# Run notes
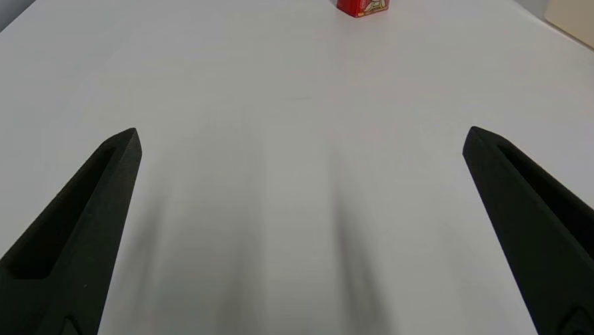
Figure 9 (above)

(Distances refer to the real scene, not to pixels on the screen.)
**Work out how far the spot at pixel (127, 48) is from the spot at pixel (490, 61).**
About 32.3 cm.

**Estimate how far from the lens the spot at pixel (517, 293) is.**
Its depth is about 21.0 cm.

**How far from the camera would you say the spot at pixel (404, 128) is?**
About 30.6 cm.

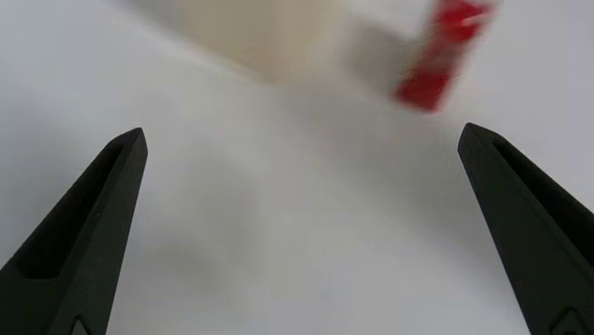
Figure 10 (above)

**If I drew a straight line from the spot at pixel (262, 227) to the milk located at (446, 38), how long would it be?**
Best guess: 16.1 cm.

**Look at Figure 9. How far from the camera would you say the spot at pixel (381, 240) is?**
The depth is 22.8 cm.

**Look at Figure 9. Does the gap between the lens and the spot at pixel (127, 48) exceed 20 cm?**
Yep

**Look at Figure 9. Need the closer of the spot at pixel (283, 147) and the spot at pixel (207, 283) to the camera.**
I'd say the spot at pixel (207, 283).

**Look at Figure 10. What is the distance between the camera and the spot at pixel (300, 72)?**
The depth is 33.4 cm.

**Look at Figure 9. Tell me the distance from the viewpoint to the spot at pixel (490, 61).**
Estimated at 39.1 cm.

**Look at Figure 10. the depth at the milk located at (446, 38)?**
Around 25.2 cm.

